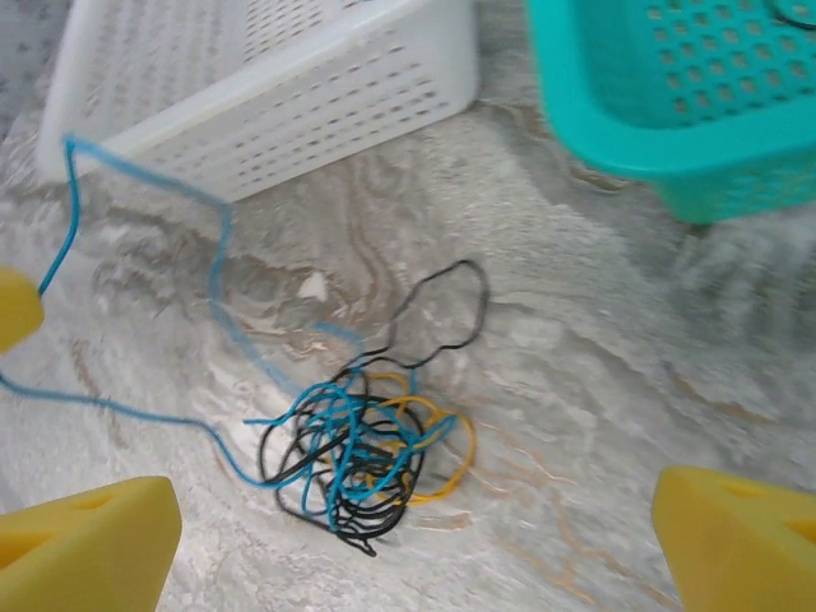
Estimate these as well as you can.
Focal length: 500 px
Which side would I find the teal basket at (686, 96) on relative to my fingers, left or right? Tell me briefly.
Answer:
The teal basket at (686, 96)? right.
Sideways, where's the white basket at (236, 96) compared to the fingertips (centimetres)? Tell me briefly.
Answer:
7.3 cm to the left.
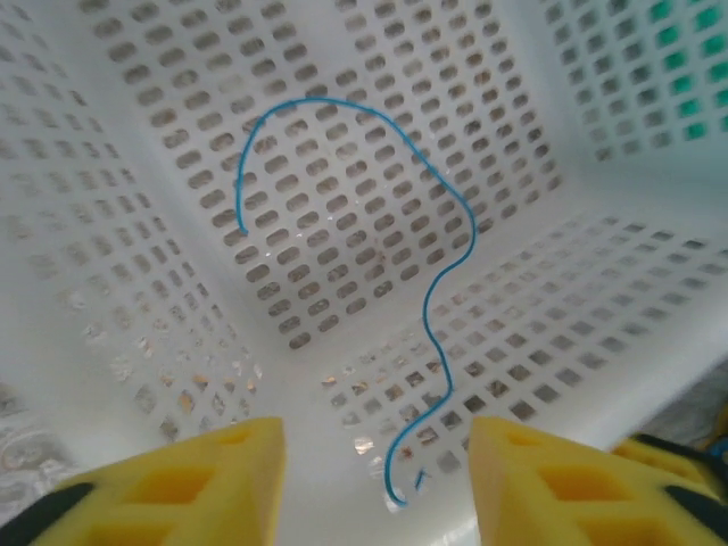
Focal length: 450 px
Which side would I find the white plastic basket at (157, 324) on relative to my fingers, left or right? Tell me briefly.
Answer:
The white plastic basket at (157, 324)? left.
